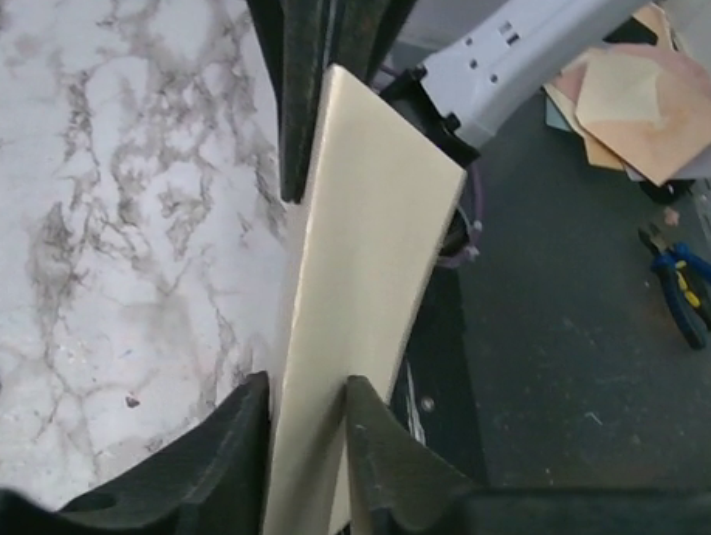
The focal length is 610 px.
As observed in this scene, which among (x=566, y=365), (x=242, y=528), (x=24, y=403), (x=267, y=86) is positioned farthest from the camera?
(x=267, y=86)

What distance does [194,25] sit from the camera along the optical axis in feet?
2.04

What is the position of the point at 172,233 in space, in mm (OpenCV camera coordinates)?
(-149, -27, 492)

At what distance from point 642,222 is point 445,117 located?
1.325ft

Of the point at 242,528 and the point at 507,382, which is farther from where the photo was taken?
the point at 507,382

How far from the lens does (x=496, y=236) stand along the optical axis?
62.9 cm

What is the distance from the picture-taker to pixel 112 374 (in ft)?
1.36

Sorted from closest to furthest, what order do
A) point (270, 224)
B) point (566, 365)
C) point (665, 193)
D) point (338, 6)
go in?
point (338, 6), point (270, 224), point (566, 365), point (665, 193)

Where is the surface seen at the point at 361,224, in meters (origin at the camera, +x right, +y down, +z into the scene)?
(0.001, -0.010, 0.142)

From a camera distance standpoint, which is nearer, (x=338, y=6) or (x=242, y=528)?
(x=242, y=528)

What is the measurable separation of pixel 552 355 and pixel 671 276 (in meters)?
0.21

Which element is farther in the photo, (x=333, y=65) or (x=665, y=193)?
(x=665, y=193)

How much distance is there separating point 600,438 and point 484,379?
0.415 ft

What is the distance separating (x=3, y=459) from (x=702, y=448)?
613 mm

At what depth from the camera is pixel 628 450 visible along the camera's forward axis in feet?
1.83

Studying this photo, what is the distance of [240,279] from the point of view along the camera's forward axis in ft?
1.62

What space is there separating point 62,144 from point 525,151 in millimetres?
490

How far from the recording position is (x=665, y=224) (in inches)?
29.50

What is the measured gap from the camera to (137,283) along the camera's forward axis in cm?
45.8

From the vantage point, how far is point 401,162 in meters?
0.15

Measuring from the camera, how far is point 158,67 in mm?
576

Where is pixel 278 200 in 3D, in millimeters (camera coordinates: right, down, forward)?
(-70, -59, 550)

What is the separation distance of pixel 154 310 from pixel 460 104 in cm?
26.9
